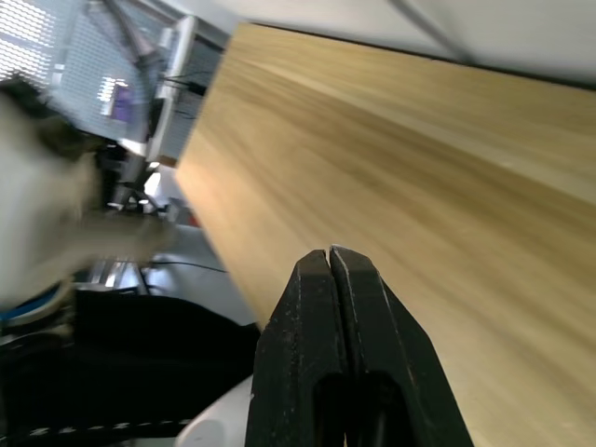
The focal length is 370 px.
Can you tell how far point (x=473, y=326) is from the camera (cm)? A rough figure will do. 22 centimetres from the camera.
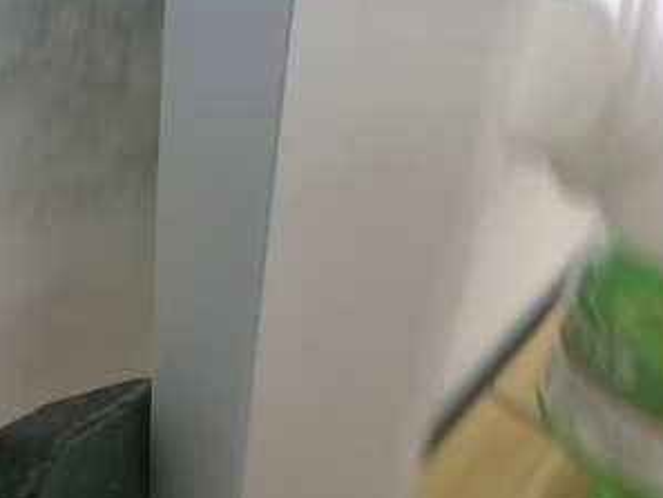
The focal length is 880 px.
Can you tell how far point (x=68, y=447) is from the camera (cm)? A rough figure will do. 7 centimetres from the camera.
